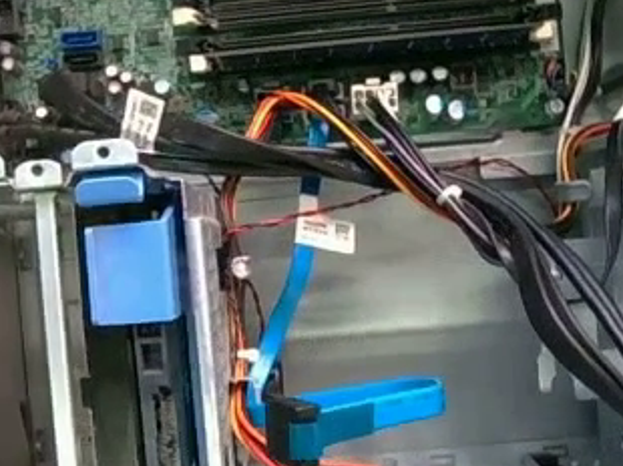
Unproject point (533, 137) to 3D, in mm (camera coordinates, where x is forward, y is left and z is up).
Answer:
(357, -97, 42)

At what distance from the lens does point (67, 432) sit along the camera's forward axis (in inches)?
8.10

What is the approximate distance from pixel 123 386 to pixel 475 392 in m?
0.200

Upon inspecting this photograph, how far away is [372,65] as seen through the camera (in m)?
0.342

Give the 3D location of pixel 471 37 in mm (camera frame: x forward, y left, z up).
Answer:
(326, -64, 79)

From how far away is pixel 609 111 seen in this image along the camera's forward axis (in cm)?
35.3

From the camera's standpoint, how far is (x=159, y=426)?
210 millimetres

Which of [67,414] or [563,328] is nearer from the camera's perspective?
[67,414]

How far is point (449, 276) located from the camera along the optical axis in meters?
0.365

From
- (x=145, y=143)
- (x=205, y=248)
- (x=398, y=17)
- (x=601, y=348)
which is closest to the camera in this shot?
(x=205, y=248)

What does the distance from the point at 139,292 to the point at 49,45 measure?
0.603 feet

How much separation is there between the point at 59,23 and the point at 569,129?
0.726ft

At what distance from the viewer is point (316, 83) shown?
0.322 m

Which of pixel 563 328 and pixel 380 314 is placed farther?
pixel 380 314

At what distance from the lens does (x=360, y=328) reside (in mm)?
364

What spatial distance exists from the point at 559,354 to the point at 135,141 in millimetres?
158

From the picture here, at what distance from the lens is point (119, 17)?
1.128 feet

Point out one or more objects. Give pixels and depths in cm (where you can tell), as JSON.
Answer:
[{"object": "blue data cable", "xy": [358, 412]}, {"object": "disk", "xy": [155, 444], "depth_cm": 20.8}]
